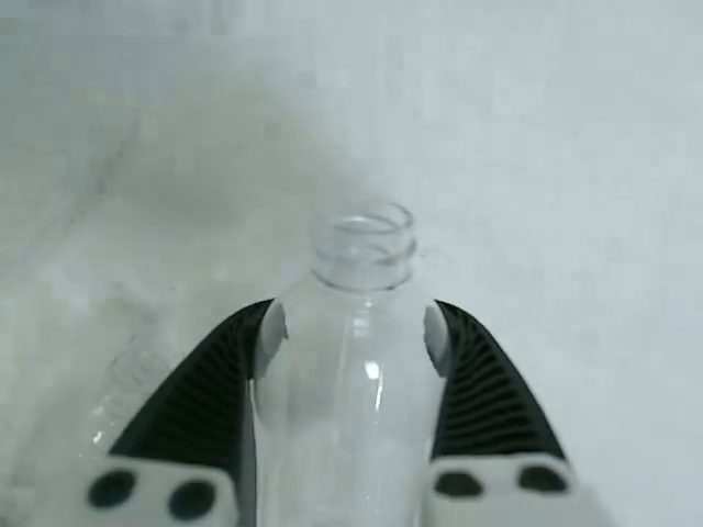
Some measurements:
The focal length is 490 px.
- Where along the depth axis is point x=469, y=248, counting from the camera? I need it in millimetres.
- 149 millimetres.
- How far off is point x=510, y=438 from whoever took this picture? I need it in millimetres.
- 89 millimetres.
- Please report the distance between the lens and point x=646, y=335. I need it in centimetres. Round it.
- 16 centimetres.
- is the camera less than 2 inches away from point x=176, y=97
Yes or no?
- No.
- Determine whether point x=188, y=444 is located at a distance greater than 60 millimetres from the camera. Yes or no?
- Yes.
